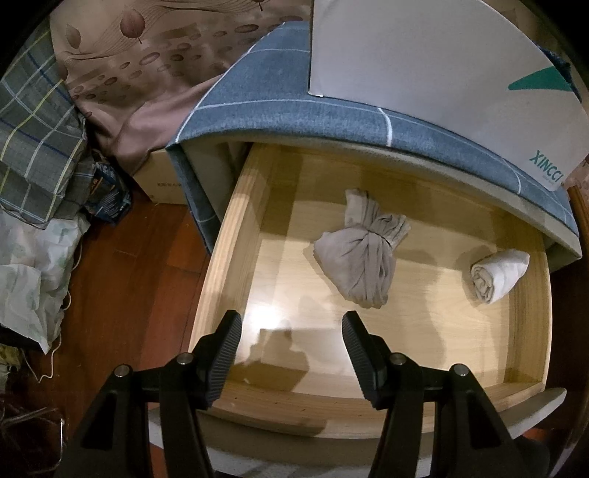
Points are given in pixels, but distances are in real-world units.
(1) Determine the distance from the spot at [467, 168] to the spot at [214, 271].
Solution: around 18.7 centimetres
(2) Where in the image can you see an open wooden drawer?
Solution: [228, 239]
